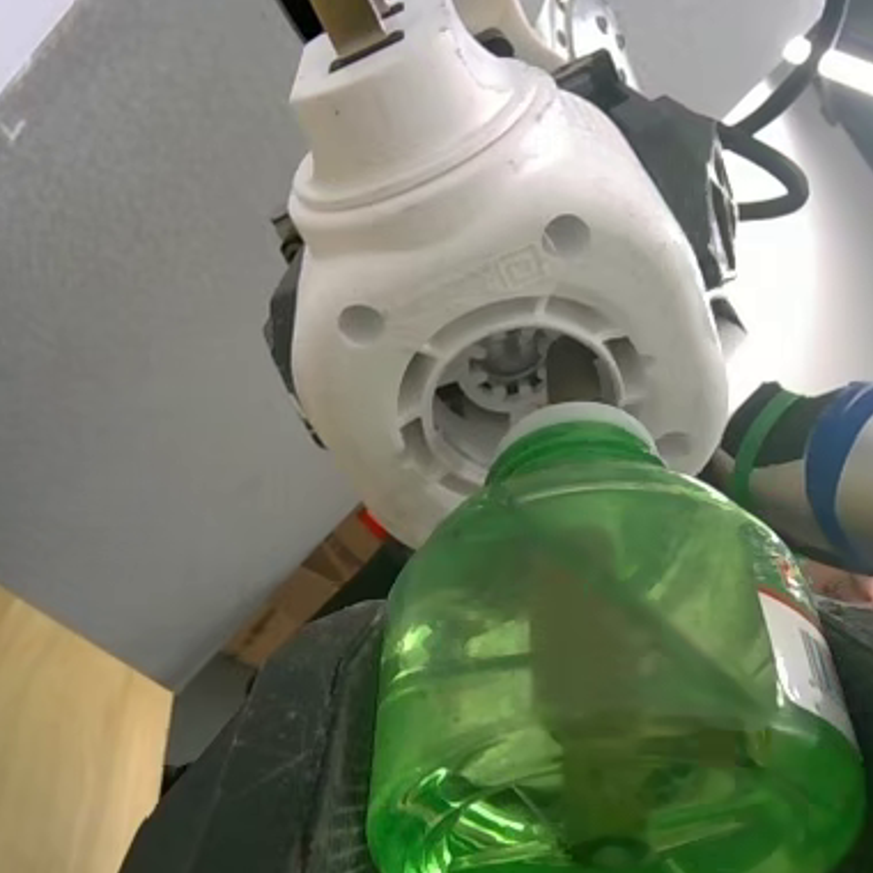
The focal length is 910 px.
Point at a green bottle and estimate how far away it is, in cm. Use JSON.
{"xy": [619, 752], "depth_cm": 6.9}
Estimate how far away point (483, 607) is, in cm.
8.0
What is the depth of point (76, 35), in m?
0.57
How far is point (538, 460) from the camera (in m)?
0.10
